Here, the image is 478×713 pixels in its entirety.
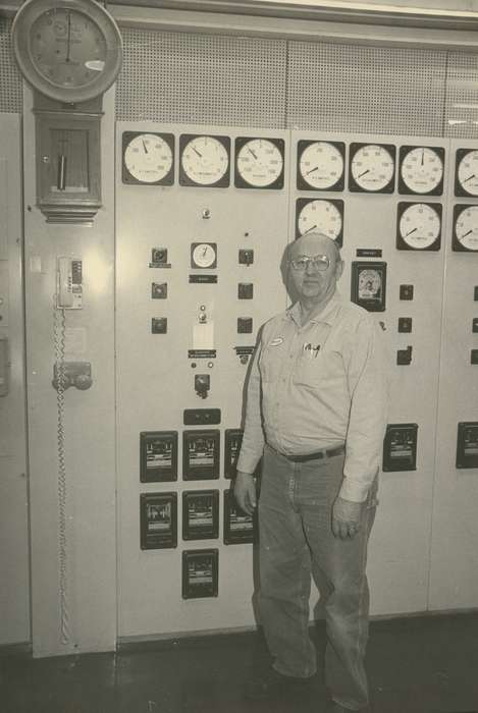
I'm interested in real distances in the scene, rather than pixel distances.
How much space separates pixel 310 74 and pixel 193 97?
650mm

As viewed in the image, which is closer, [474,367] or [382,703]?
[382,703]

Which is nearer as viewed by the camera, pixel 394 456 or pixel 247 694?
pixel 247 694

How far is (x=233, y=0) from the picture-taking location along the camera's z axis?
293cm

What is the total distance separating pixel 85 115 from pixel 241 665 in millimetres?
2704

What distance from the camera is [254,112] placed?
3.18 meters

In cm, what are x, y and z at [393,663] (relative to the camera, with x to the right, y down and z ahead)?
(76, 150, 293)

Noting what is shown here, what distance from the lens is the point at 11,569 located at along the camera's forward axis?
299 centimetres

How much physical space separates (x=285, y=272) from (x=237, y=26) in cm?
127

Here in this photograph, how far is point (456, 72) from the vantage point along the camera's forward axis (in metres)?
3.33

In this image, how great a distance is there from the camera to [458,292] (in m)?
3.23

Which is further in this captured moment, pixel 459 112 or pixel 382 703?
pixel 459 112

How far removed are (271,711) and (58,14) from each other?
319 centimetres

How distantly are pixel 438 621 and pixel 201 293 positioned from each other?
7.33ft

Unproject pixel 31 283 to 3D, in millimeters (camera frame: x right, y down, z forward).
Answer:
(-974, -341, 2805)

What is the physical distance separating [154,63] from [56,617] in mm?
2823

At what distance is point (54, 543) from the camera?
116 inches

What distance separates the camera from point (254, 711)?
8.45 ft

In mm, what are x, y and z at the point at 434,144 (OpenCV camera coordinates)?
(1027, -1115, 3143)

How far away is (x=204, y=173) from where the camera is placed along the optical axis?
294cm

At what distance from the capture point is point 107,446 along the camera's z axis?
2938 millimetres
